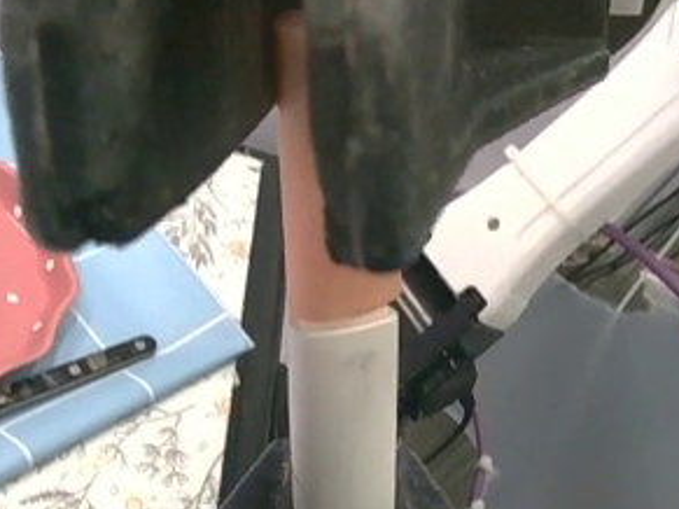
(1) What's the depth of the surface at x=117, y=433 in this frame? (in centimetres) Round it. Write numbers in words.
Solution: Fifty centimetres
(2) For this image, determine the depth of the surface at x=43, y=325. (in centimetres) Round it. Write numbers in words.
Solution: Fifty-one centimetres
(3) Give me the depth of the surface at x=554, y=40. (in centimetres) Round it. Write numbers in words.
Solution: Eleven centimetres
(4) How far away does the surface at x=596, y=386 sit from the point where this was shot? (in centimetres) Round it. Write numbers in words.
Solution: Seventy-three centimetres
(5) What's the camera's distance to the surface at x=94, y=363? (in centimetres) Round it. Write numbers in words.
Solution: Fifty-one centimetres
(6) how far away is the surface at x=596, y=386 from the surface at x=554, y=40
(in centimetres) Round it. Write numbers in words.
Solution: Sixty-six centimetres
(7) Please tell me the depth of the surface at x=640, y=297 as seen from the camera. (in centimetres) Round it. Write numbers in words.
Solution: Eighty-five centimetres
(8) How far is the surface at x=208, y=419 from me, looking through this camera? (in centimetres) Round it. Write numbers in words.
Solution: Fifty-three centimetres
